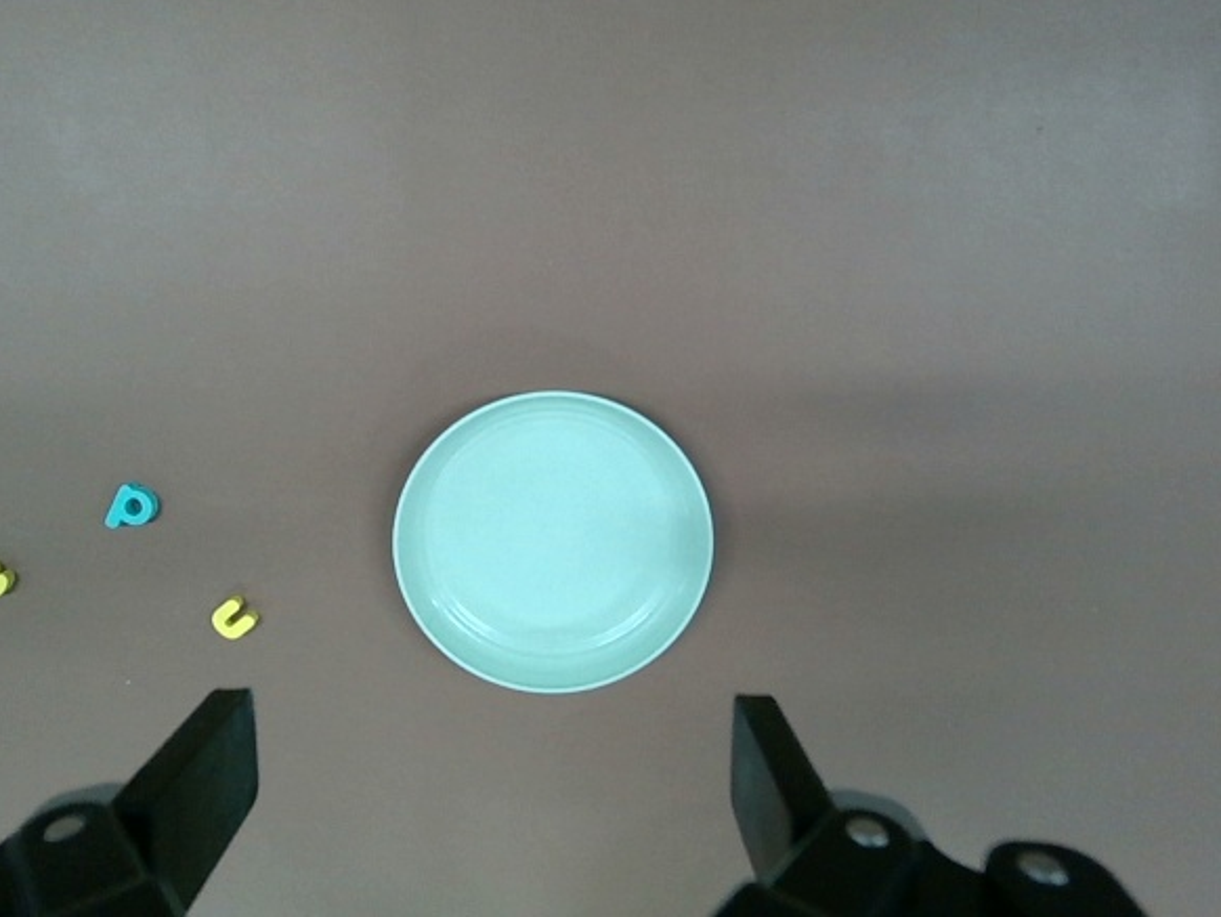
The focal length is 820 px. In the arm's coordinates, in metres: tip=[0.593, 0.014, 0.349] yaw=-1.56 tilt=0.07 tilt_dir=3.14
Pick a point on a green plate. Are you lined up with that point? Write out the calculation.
Green plate: pixel (554, 538)
Spot straight below the gripper: (532, 413)
Gap right in the image ≈ 0.013 m
Gap up in the image ≈ -0.083 m
Image right, in the arm's axes = (cos(yaw), sin(yaw)) = (cos(-1.56), sin(-1.56)) = (0.011, -1.000)
Image up, in the arm's axes = (-sin(yaw), cos(yaw)) = (1.000, 0.011)
Move = gap right × image right + gap up × image up = 0.013 × (0.011, -1.000) + (-0.083) × (1.000, 0.011) = (-0.083, -0.014) m
Goal = tip + move = (0.593, 0.014) + (-0.083, -0.014) = (0.510, 0.000) m
Distance to move = √((-0.083)² + (-0.014)²) = 0.084 m
Lined up (within 0.02 m)? 0.084 ≥ 0.02, so no
